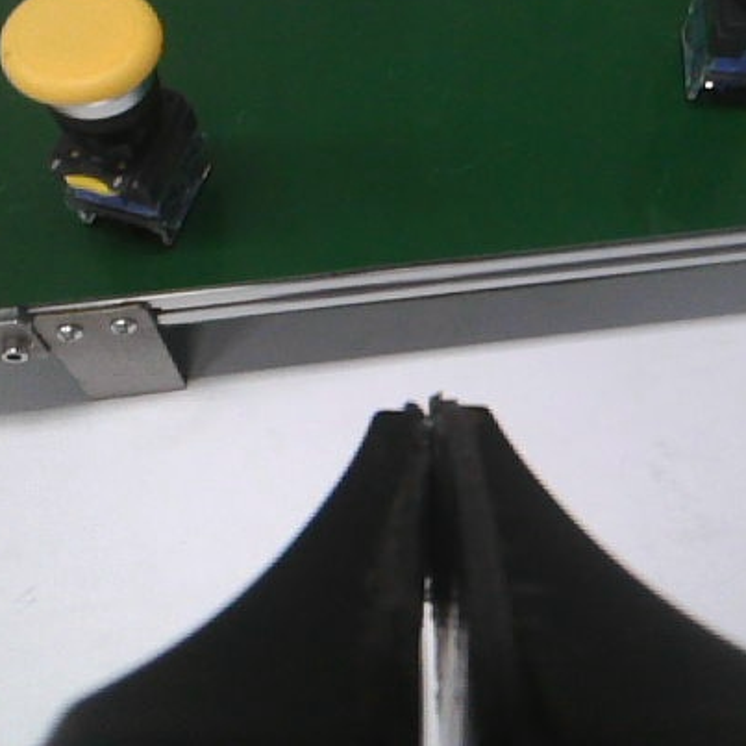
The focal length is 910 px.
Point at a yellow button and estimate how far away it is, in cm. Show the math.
Position in the image: (80, 43)
Edge pixels: (1, 57), (159, 26)
Apparent span = sqrt((159 - 1)^2 + (57 - 26)^2) = 161 px
Actual span: about 3.8 cm
Depth = focal length * actual span / apparent span = 910 * 3.8 / 161 = 21.5 cm
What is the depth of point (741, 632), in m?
0.30
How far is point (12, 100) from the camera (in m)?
0.30
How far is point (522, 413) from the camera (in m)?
0.33
